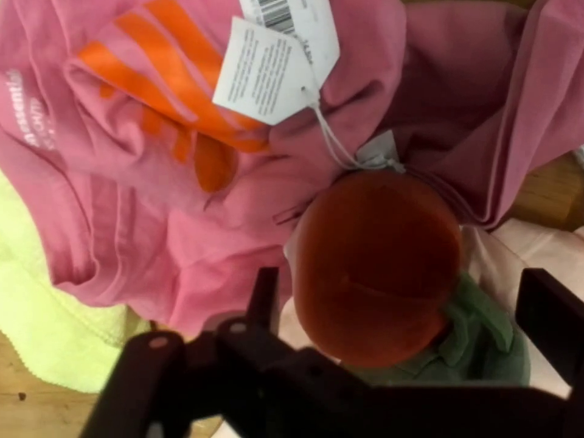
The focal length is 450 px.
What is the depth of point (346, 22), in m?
0.167
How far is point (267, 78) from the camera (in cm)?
16.7
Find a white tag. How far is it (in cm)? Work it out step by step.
Location: (267, 76)
Endpoints: (223, 60), (318, 94)
Apparent size = √((318 − 223)² + (94 − 60)²) = 101 px
True size ≈ 3.8 cm
Distance from the camera = focal length × true size / apparent size = 450 × 3.8 / 101 = 16.9 cm
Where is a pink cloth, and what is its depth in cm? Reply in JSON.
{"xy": [494, 83], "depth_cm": 20.4}
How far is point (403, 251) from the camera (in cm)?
16.5
